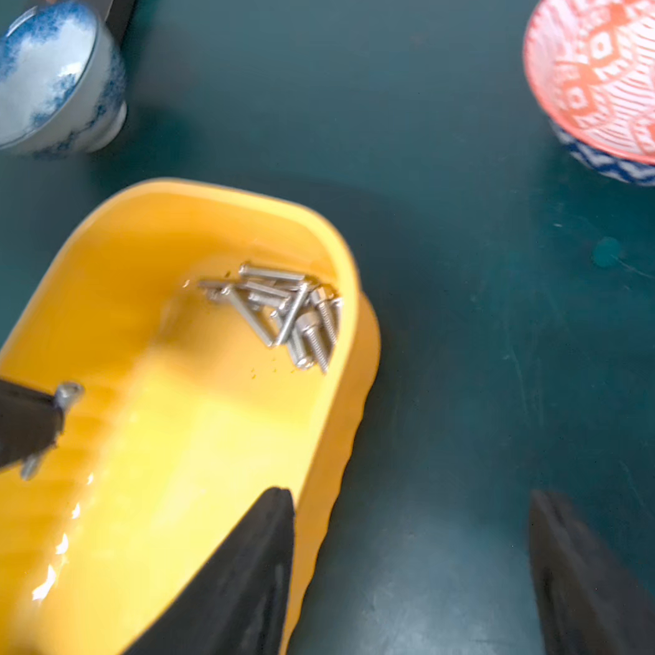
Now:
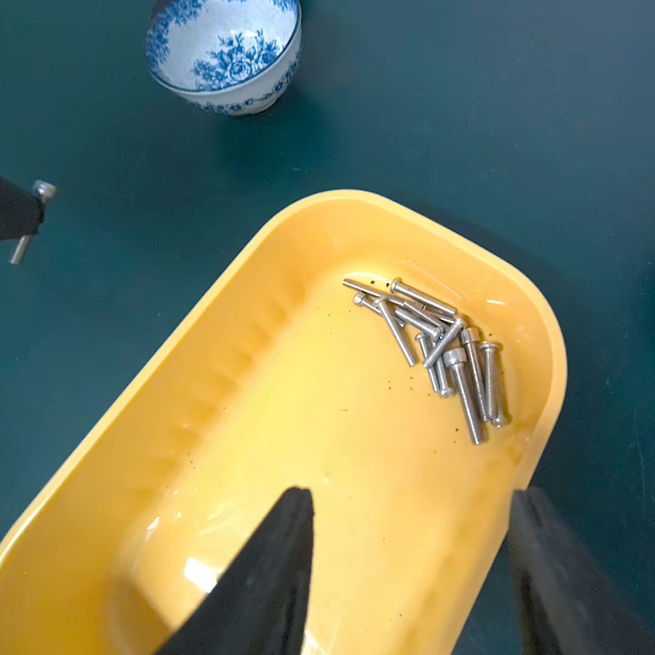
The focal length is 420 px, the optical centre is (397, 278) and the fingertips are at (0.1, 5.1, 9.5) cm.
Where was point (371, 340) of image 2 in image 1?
[229, 333]
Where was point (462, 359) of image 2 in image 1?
[315, 322]
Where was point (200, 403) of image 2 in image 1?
[68, 450]
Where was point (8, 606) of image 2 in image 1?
out of view
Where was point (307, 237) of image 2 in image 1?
[128, 247]
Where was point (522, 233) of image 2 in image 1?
[368, 175]
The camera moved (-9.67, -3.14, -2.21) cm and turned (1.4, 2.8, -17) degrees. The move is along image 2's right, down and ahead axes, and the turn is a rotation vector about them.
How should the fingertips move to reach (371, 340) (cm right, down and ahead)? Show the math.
Same point in image 1: (229, 333)
Lens distortion: small
Without the rotation = (229, 333) rotated by (-1.4, -2.8, 17) degrees = (194, 289)
Disparity in x = 194 - 371 = -177 px
Pixels from centre = 194 - 397 = -203 px
Depth = (focal length * move right - pixels from centre * move ahead) / disparity = (420 * (-9.67) - (-203) * (-2.21)) / (-177) = (-4061.4 - 448.63) / (-177) = -4510.03 / (-177) = 25.5 cm
Right of the camera ~ -1.6 cm
Down from the camera ~ 3.6 cm
Offset = (right, down, depth) - fingertips = (-1.6, 3.6, 25.5) - (0.1, 5.1, 9.5) = (-1.7, -1.5, 16.0) cm
Between the fingers? no
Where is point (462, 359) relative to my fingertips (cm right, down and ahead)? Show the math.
Same point in image 1: (315, 322)
Lens distortion: small
Without the rotation = (315, 322) rotated by (-1.4, -2.8, 17) degrees = (283, 303)
Disparity in x = 283 - 462 = -179 px
Pixels from centre = 283 - 397 = -114 px
Depth = (focal length * move right - pixels from centre * move ahead) / disparity = (420 * (-9.67) - (-114) * (-2.21)) / (-179) = (-4061.4 - 251.94) / (-179) = -4313.34 / (-179) = 24.1 cm
Right of the camera ~ 3.7 cm
Down from the camera ~ 4.4 cm
Offset = (right, down, depth) - fingertips = (3.7, 4.4, 24.1) - (0.1, 5.1, 9.5) = (3.6, -0.7, 14.6) cm
Between the fingers? no
